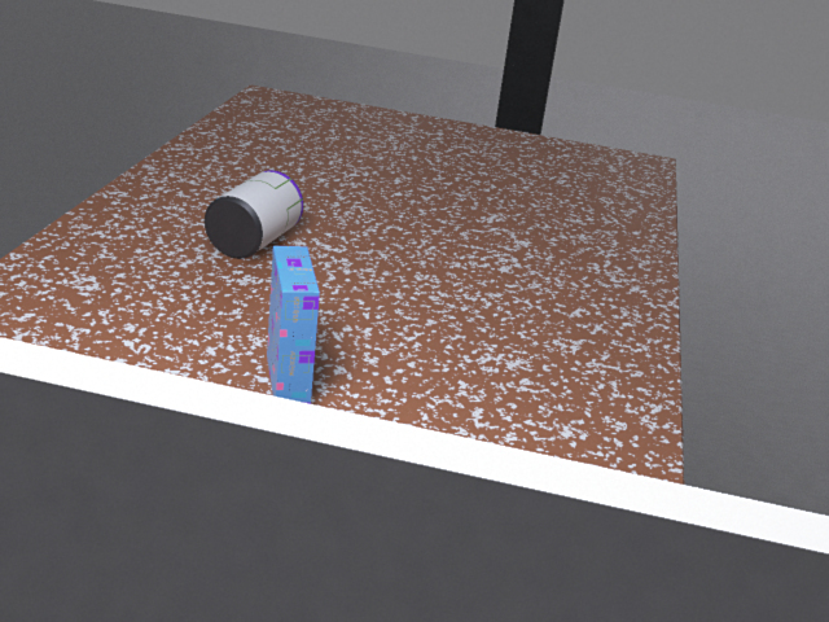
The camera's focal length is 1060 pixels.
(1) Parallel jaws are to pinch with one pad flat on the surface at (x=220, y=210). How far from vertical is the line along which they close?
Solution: 90°
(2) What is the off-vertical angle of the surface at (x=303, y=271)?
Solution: 90°
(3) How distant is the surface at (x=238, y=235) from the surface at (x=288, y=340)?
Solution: 30.6 cm
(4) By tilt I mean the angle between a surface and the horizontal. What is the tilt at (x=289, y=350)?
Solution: 90°
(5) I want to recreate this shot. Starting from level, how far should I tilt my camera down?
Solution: 27°
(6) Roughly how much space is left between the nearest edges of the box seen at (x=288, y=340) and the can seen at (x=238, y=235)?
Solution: 19.9 cm
